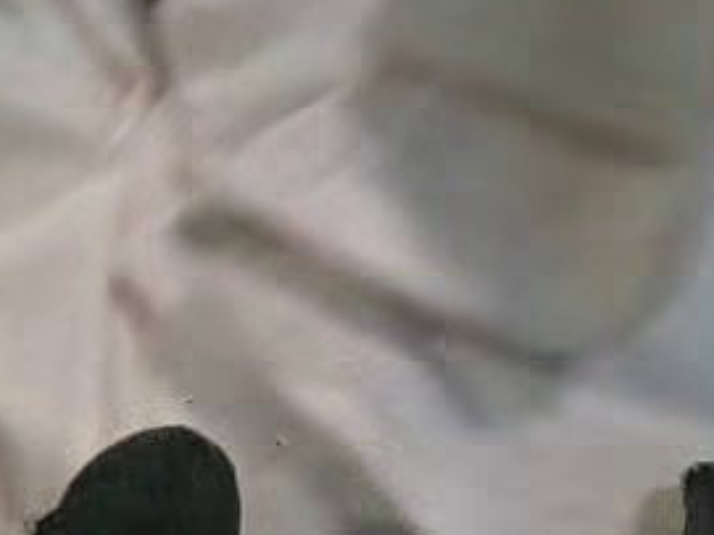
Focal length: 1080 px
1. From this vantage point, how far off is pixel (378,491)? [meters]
The camera is 0.116 meters from pixel (378,491).
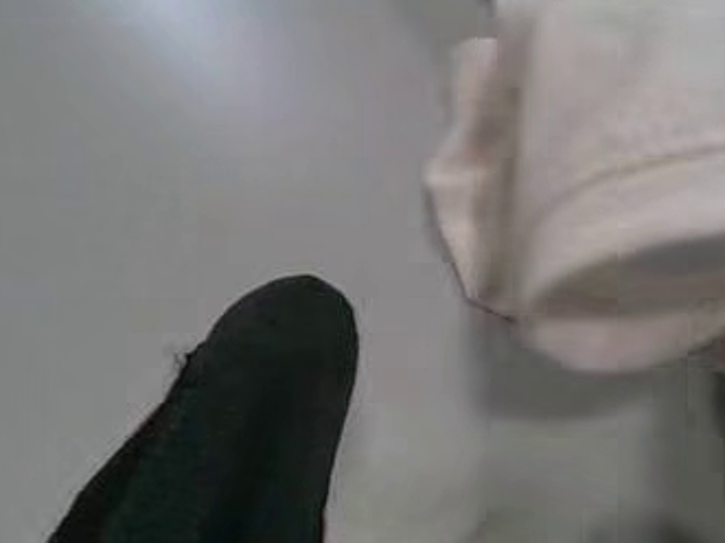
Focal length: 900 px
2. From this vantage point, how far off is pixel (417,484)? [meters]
The camera is 0.133 meters from pixel (417,484).
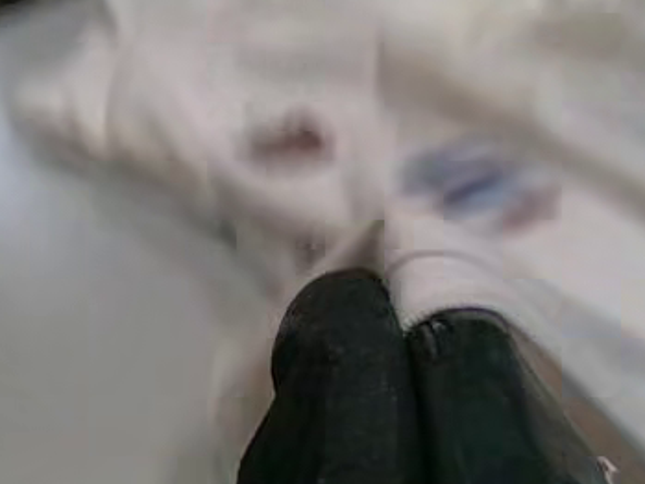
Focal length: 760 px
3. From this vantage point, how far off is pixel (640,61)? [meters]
The camera is 0.231 meters from pixel (640,61).
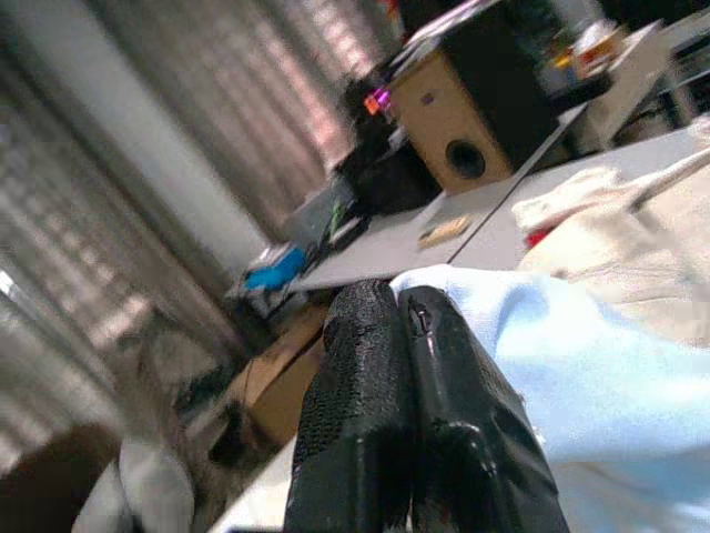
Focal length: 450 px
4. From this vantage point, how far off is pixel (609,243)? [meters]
The camera is 0.412 meters from pixel (609,243).
